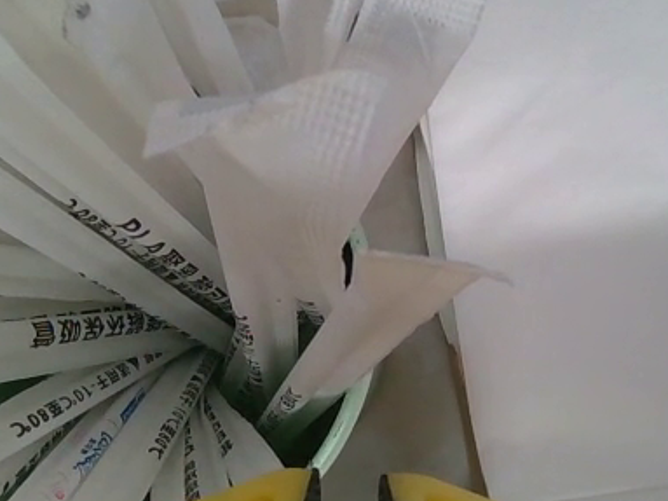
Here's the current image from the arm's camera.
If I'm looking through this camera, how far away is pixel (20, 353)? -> approx. 14.1 centimetres
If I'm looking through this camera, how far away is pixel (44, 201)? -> approx. 12.6 centimetres
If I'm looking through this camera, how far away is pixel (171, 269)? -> approx. 15.0 centimetres
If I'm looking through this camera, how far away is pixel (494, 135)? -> approx. 25.4 centimetres
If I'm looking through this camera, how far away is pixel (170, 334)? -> approx. 18.5 centimetres
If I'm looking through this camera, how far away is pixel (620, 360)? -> approx. 23.8 centimetres
